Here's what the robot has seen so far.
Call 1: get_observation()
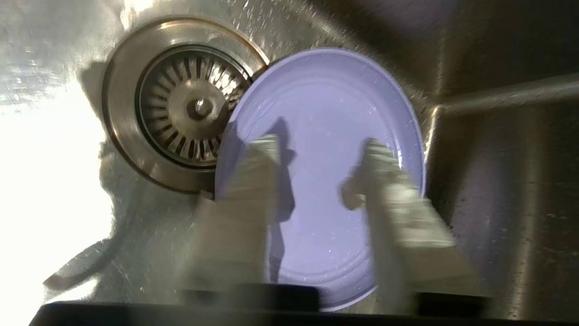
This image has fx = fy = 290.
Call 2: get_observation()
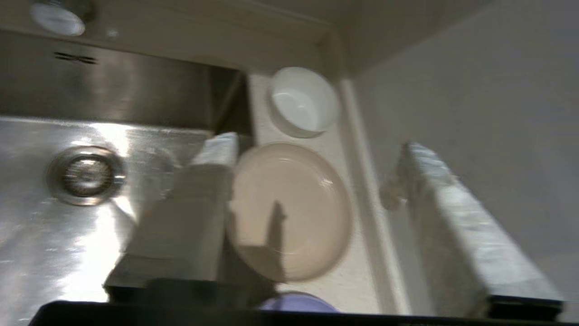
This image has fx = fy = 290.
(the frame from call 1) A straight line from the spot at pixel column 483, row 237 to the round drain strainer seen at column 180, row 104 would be 28 cm long.
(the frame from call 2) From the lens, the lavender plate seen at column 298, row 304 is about 36 cm away.
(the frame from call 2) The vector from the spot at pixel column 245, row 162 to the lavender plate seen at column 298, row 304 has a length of 20 cm.
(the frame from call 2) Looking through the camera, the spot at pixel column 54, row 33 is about 39 cm away.
